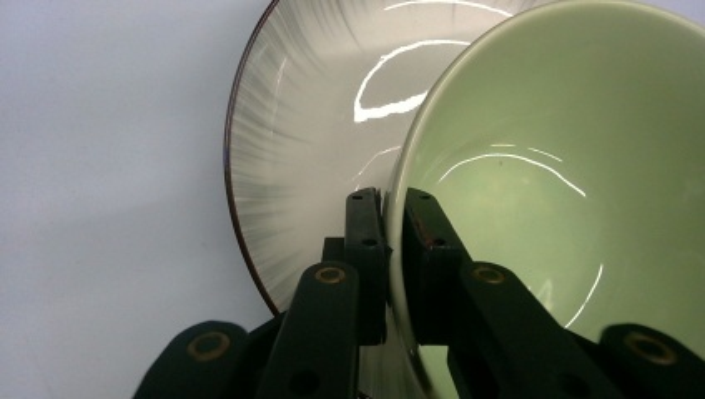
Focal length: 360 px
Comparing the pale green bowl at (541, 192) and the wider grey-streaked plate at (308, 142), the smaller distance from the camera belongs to the wider grey-streaked plate.
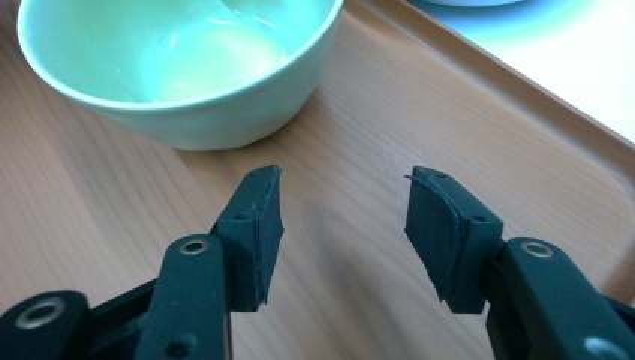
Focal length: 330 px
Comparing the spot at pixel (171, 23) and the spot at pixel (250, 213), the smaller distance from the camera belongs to the spot at pixel (250, 213).
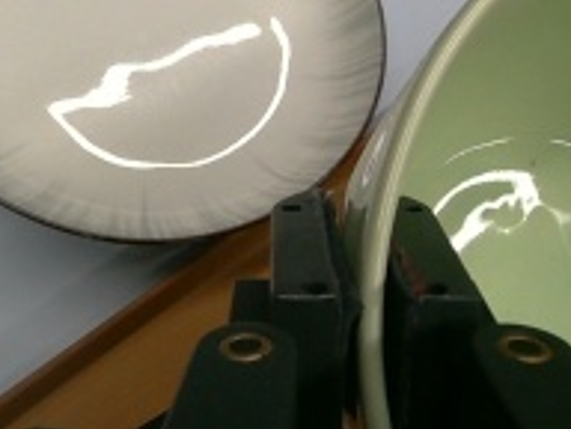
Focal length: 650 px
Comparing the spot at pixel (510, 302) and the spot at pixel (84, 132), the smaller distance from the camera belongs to the spot at pixel (510, 302).
